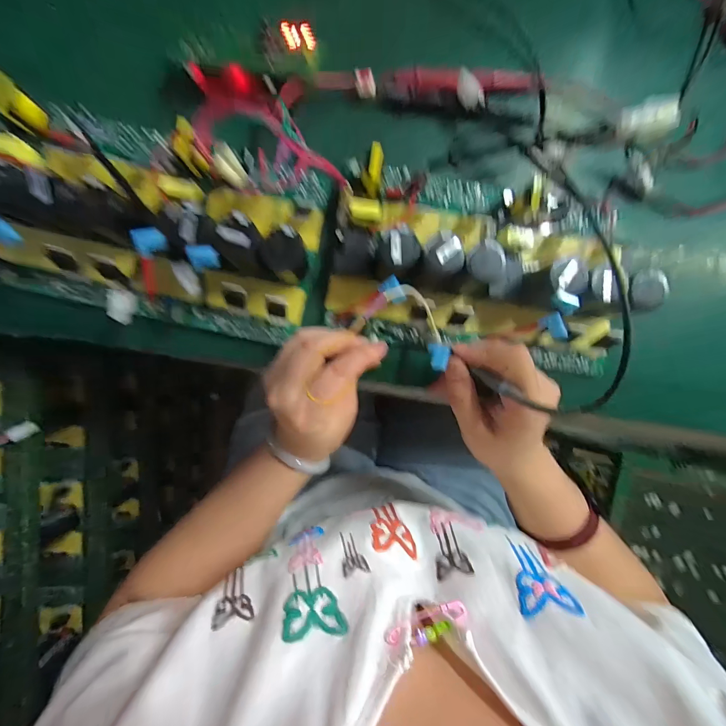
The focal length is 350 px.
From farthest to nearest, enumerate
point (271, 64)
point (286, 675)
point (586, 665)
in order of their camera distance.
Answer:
point (271, 64), point (586, 665), point (286, 675)

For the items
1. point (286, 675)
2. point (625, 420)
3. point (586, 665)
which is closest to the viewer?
point (286, 675)

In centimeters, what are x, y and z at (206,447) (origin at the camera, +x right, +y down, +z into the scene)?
(-37.0, 19.9, 82.5)

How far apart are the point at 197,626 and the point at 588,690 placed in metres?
0.228

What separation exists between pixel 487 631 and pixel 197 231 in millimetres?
320

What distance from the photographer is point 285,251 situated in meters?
0.240

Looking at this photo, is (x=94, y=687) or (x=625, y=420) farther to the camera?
(x=625, y=420)

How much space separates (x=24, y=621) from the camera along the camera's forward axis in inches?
13.68

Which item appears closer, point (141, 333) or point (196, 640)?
point (196, 640)

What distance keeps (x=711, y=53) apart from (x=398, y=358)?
38.0 cm

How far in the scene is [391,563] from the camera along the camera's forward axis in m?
0.260

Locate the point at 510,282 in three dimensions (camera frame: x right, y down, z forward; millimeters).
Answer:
(117, -64, 276)

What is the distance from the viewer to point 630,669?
0.202m

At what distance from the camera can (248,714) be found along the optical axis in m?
0.169

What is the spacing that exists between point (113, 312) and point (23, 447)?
223 mm

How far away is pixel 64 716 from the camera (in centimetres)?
17.5

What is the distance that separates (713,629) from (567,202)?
760 mm

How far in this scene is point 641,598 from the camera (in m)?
0.308

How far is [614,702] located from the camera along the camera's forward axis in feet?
0.626

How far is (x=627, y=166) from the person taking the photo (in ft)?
0.943

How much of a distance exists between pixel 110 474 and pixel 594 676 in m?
0.586

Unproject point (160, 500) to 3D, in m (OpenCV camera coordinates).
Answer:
(-0.371, 0.253, 0.641)

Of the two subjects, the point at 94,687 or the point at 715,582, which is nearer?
the point at 94,687
